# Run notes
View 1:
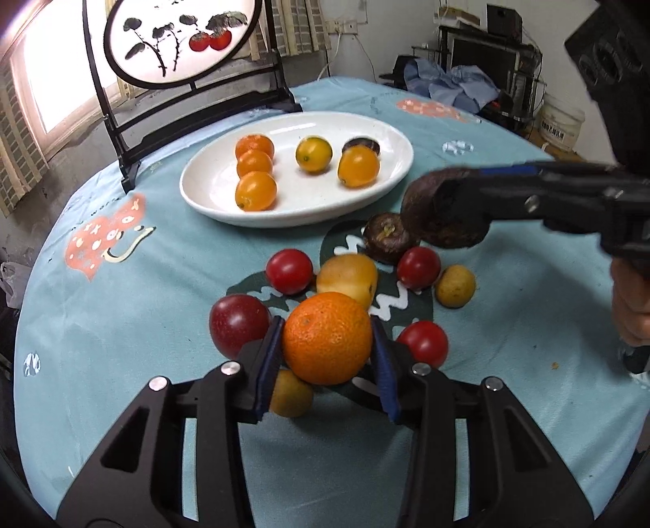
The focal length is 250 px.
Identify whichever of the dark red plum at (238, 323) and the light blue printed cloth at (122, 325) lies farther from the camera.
light blue printed cloth
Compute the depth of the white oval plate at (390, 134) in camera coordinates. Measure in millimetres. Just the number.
271
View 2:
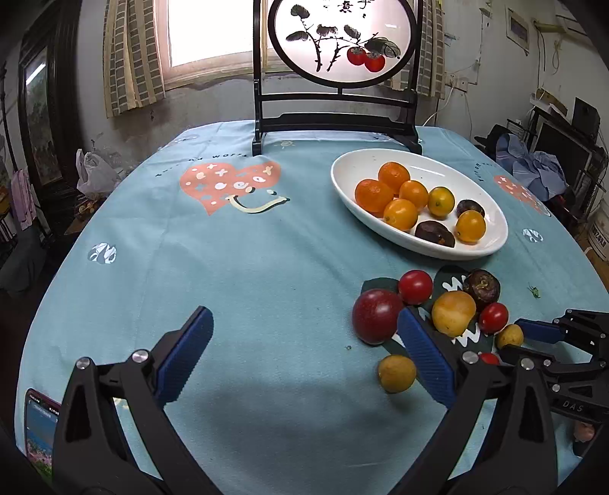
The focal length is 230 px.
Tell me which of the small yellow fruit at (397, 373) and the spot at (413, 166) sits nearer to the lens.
small yellow fruit at (397, 373)
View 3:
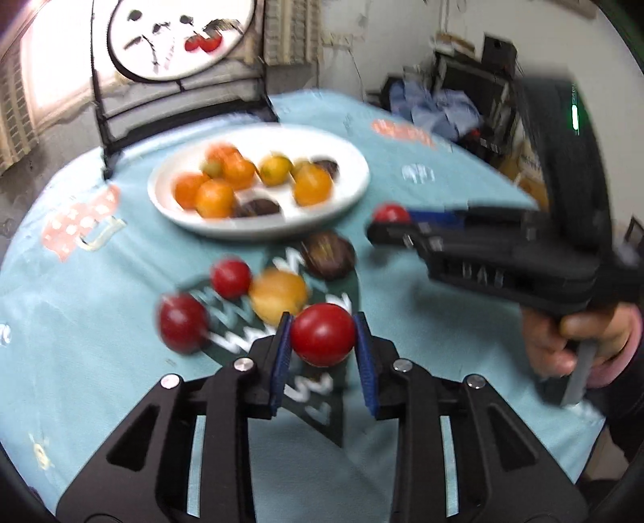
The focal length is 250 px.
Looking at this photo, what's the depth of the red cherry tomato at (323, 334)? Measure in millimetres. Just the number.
101
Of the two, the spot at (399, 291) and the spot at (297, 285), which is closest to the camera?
spot at (297, 285)
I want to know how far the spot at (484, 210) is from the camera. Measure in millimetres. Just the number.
144
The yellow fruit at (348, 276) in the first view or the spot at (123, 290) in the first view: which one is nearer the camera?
yellow fruit at (348, 276) in the first view
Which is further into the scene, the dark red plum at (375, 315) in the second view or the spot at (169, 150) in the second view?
spot at (169, 150) in the second view
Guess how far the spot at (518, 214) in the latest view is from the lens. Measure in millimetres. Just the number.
121
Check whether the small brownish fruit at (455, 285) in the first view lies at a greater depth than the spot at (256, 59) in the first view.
Nope
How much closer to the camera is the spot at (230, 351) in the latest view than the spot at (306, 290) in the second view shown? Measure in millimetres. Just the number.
44
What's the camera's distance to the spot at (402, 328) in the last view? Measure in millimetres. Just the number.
168
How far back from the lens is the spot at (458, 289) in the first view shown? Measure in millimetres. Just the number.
136
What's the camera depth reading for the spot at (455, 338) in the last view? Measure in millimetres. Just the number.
161
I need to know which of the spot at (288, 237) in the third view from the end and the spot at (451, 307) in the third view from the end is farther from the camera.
spot at (288, 237) in the third view from the end
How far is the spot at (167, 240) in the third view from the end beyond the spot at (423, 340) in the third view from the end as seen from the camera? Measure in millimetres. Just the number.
98
